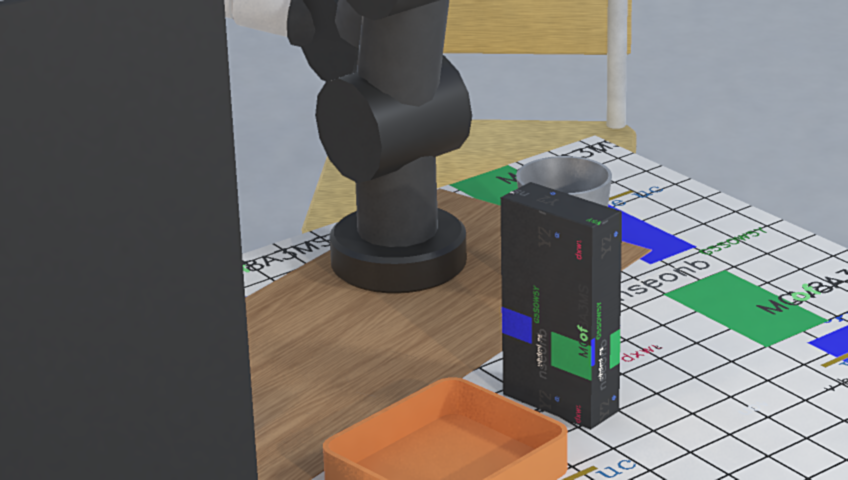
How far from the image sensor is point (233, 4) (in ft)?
7.00

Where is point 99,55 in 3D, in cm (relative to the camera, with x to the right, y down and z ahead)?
(-19.1, -10.9, 127.7)

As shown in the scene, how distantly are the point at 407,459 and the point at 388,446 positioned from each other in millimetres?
25

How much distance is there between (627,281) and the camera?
75.31 inches

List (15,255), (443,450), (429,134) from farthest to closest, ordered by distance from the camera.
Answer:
(429,134)
(443,450)
(15,255)

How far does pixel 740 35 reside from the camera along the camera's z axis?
479.2cm

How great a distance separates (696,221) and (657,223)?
0.120 ft

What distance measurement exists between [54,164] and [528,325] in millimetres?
515

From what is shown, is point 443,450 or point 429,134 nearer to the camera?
point 443,450

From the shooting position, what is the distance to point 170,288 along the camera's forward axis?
1363 mm

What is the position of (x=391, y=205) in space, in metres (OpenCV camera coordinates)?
(-0.028, -0.030, 1.888)

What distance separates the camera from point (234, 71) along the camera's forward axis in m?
4.68

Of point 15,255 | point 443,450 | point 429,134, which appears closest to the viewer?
point 15,255

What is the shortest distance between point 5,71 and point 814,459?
2.337ft

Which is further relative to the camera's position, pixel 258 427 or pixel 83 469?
pixel 258 427

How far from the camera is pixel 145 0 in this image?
1281mm

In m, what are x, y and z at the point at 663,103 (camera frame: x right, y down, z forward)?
(0.492, -0.280, 4.445)

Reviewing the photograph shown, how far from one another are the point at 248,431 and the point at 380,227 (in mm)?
490

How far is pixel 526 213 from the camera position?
5.408 feet

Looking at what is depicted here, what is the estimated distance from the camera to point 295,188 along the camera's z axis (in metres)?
4.11

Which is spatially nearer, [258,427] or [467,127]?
[258,427]

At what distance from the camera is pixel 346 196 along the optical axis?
2956mm

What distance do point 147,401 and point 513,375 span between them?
0.42m
